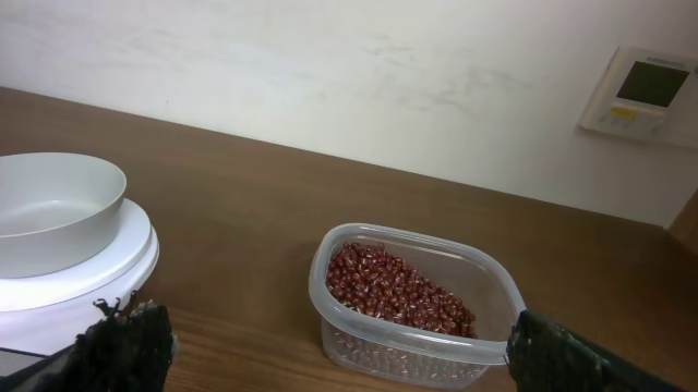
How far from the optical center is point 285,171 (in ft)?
1.77

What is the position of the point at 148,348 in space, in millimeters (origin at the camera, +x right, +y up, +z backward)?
(-47, -37, -84)

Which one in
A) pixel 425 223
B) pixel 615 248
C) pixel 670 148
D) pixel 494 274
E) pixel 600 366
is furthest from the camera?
pixel 670 148

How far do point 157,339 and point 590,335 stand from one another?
16.22 inches

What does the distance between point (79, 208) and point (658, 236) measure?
81.4cm

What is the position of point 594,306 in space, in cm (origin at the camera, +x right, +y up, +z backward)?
(28.1, -12.6, -39.6)

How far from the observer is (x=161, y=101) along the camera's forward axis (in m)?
0.61

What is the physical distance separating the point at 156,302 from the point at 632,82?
0.67 meters

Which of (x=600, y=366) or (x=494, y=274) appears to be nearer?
(x=600, y=366)

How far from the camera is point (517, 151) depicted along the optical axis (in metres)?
0.59

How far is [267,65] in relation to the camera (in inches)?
22.27

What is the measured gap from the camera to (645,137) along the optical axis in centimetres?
55.2

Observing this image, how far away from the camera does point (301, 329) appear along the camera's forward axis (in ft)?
0.98

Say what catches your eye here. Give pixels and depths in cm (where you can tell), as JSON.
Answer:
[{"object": "bowl", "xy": [45, 212], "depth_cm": 30.1}, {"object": "clear tub", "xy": [326, 277]}, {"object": "white wall panel", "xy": [644, 93], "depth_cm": 52.0}, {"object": "beans", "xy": [394, 285], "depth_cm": 27.8}]

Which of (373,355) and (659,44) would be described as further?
(659,44)

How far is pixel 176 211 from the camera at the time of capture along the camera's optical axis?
0.40 metres

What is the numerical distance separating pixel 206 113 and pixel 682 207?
0.84 meters

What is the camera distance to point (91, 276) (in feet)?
0.85
